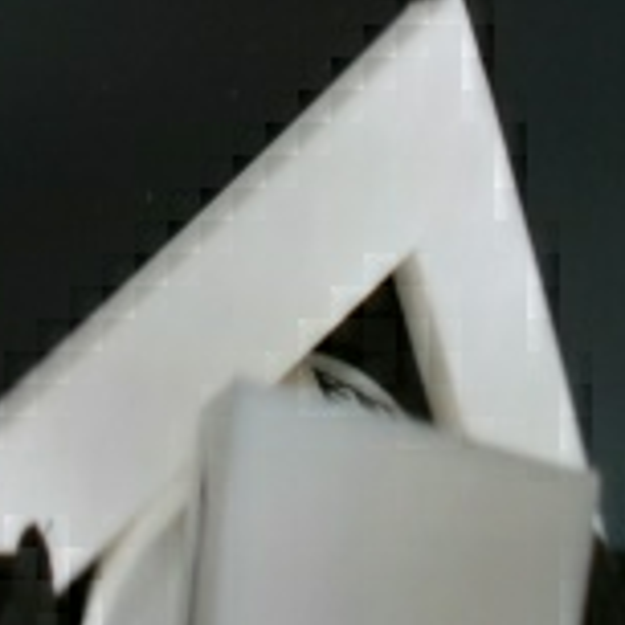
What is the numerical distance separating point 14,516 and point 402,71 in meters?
0.088

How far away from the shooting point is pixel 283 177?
12.2 cm

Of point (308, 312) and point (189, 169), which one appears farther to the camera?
point (189, 169)

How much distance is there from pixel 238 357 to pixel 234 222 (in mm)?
15

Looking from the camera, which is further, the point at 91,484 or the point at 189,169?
the point at 189,169

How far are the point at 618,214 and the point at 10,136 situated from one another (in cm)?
14.6

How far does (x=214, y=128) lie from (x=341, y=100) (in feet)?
0.116

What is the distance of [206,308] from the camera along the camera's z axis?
12.3 cm

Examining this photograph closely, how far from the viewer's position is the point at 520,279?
5.22 inches

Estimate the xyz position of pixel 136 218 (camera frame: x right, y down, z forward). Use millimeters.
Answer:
(-41, -12, 146)

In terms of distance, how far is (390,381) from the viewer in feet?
0.522

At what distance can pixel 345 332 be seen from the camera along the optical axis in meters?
0.156

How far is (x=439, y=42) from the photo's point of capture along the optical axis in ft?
0.409

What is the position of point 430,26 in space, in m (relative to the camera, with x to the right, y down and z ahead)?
(0.023, -0.031, 0.125)

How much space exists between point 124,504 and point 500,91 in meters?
0.101

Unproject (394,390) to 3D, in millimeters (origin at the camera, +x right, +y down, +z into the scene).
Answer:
(20, 11, 159)

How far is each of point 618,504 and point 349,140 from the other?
0.327 ft

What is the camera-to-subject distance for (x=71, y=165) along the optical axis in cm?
14.2

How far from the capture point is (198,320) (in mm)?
123

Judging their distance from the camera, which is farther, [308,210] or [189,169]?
[189,169]

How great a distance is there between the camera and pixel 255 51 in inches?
5.75
